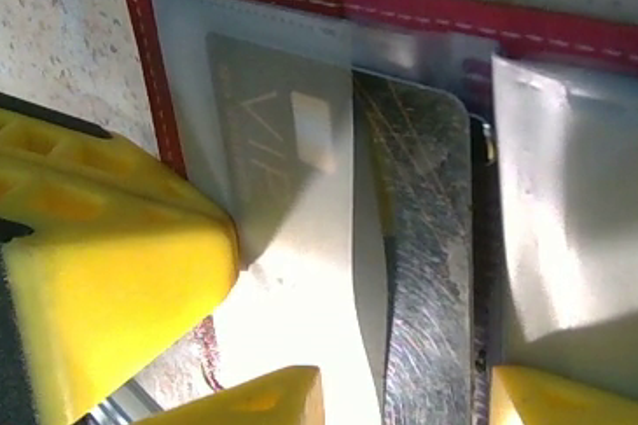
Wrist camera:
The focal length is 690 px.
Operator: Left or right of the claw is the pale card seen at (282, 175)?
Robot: Left.
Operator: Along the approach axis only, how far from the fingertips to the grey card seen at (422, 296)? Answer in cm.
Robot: Roughly 1.0 centimeters ahead of the tips.
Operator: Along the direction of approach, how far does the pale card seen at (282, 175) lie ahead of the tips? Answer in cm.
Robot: I'd say 2.9 centimeters.
